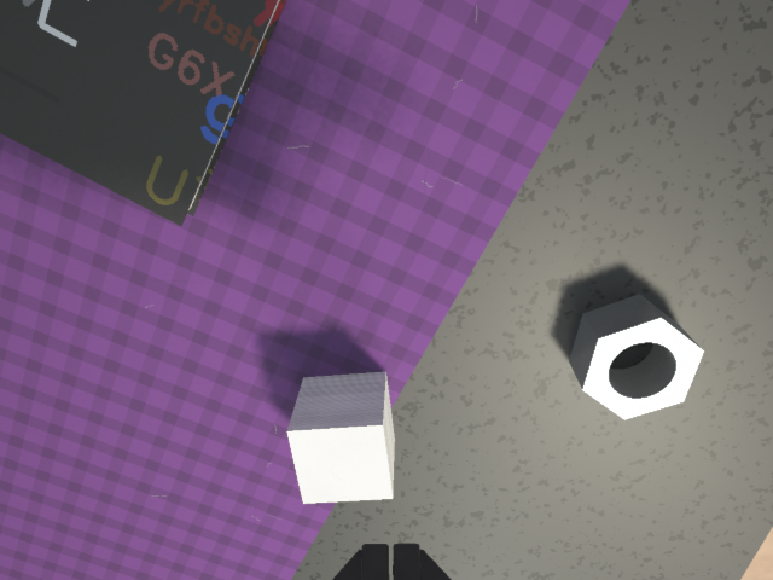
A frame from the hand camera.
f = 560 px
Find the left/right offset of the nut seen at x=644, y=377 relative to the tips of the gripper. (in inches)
Around 3.3 inches to the right.
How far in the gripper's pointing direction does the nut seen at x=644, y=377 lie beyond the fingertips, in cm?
Roughly 7.1 centimetres ahead of the tips.
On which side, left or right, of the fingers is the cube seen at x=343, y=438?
Left, no doubt.
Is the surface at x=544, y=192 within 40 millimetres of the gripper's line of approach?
No
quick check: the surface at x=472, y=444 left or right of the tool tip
For the surface at x=472, y=444, it's right.
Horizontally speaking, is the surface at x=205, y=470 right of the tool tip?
No
